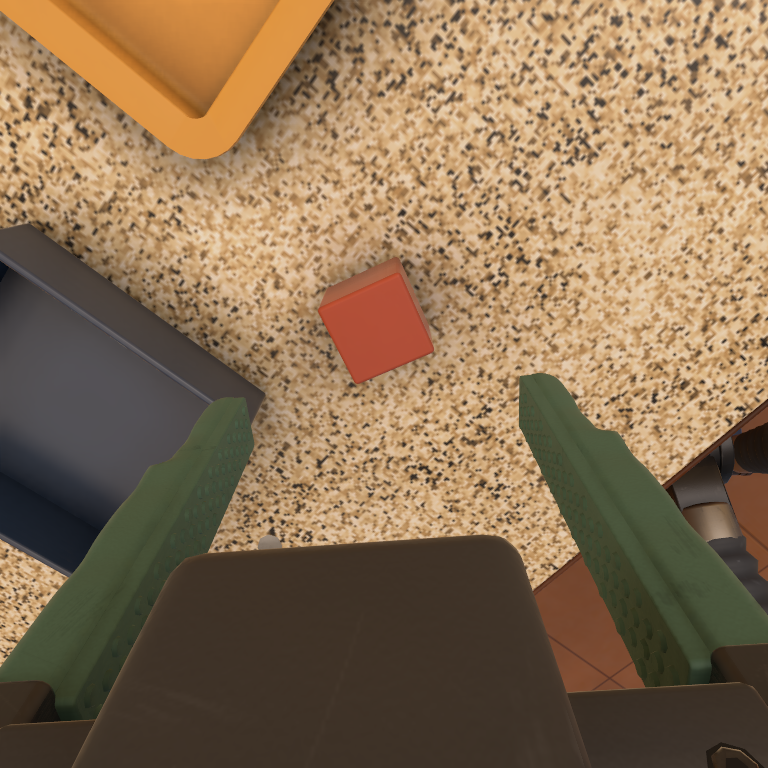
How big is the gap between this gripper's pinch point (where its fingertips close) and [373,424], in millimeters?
141

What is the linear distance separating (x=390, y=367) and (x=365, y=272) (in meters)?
0.05

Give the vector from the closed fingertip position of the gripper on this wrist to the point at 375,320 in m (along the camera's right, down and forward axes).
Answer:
(-0.004, -0.036, 0.075)

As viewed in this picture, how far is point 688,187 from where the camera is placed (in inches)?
10.22

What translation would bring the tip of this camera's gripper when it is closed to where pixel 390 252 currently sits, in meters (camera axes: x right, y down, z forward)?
(0.003, -0.072, 0.103)

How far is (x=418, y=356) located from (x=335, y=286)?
0.185 feet

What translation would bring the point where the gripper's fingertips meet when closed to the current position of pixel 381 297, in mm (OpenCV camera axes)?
(-1, -45, 71)

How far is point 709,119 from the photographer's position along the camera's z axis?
9.78 inches

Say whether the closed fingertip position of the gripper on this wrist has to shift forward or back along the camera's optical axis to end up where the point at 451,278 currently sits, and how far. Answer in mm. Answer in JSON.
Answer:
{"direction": "forward", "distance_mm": 108}

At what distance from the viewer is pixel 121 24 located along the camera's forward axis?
9.15 inches

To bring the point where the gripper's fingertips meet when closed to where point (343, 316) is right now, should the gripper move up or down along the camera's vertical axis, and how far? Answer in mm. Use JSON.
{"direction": "up", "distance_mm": 38}

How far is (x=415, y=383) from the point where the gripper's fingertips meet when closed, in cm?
13.2

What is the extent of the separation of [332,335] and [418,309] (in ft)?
0.14

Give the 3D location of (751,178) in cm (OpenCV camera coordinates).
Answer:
(17.0, -9.5, 25.8)

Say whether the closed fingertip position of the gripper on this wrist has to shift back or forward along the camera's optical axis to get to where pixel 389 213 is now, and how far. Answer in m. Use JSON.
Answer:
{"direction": "forward", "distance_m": 0.096}

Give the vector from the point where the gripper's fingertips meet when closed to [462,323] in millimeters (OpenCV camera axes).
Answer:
(40, -39, 117)

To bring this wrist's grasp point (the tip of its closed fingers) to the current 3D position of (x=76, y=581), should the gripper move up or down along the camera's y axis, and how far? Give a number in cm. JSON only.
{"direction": "down", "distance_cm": 2.6}

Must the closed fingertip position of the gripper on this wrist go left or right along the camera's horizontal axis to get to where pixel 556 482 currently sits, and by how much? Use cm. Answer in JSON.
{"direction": "right", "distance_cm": 4.1}

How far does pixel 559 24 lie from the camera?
9.24 inches

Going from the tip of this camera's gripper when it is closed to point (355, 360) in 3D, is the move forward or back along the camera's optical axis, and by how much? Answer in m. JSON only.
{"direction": "forward", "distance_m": 0.083}
